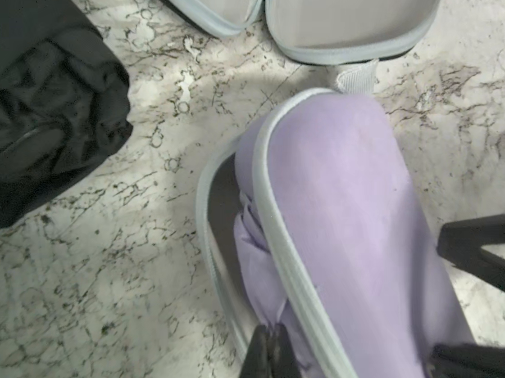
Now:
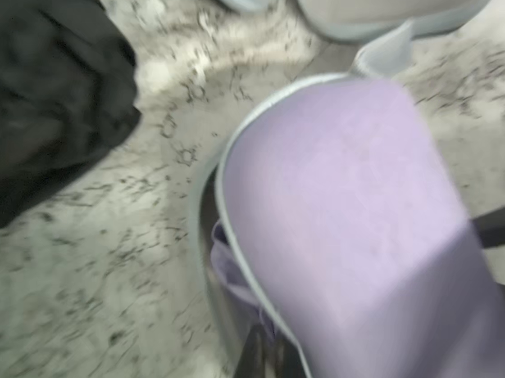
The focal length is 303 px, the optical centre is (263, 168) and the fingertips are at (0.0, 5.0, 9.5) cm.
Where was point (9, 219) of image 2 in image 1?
[13, 219]
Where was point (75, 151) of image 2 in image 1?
[73, 158]
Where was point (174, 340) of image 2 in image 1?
[161, 330]
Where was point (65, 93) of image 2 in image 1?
[68, 108]
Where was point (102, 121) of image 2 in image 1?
[99, 132]
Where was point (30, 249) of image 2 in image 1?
[30, 247]
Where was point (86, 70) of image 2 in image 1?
[86, 88]
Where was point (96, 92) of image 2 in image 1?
[94, 107]
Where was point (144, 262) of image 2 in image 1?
[134, 259]
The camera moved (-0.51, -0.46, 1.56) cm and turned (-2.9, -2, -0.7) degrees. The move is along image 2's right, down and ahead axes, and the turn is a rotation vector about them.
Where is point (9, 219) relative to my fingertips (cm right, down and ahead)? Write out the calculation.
In image 1: (13, 219)
Lens distortion: small
Without the rotation = (13, 219) rotated by (2.9, 2, 0.7) degrees = (31, 199)
Parallax in x = 31 − 9 = 22 px
Pixels from centre = 31 − 263 = -232 px
Depth = (focal length × move right − pixels from centre × move ahead) ÷ parallax = (303 × (-0.51) − (-232) × 1.56) ÷ 22 = (-154.53 − (-361.92)) ÷ 22 = 207.39 ÷ 22 = 9.4 cm
Right of the camera = (x − centre x) × depth ÷ focal length = (9 − 263) × 9.4 ÷ 303 = -7.9 cm
Down from the camera = (y − centre y) × depth ÷ focal length = (219 − 168) × 9.4 ÷ 303 = 1.6 cm
From the fingertips = (right, down, depth) − fingertips = (-7.9, 1.6, 9.4) − (0.0, 5.0, 9.5) = (-7.9, -3.4, -0.1) cm
Would closing now pinch that exact spot? no
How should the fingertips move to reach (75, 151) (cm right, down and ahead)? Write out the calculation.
In image 1: (73, 158)
Lens distortion: small
Without the rotation = (73, 158) rotated by (2.9, 2, 0.7) degrees = (87, 141)
Parallax in x = 87 − 75 = 12 px
Pixels from centre = 87 − 263 = -176 px
Depth = (focal length × move right − pixels from centre × move ahead) ÷ parallax = (303 × (-0.51) − (-176) × 1.56) ÷ 12 = (-154.53 − (-274.56)) ÷ 12 = 120.03 ÷ 12 = 10.0 cm
Right of the camera = (x − centre x) × depth ÷ focal length = (75 − 263) × 10.0 ÷ 303 = -6.2 cm
Down from the camera = (y − centre y) × depth ÷ focal length = (151 − 168) × 10.0 ÷ 303 = -0.6 cm
From the fingertips = (right, down, depth) − fingertips = (-6.2, -0.6, 10.0) − (0.0, 5.0, 9.5) = (-6.2, -5.6, 0.5) cm
Would closing now pinch that exact spot? no
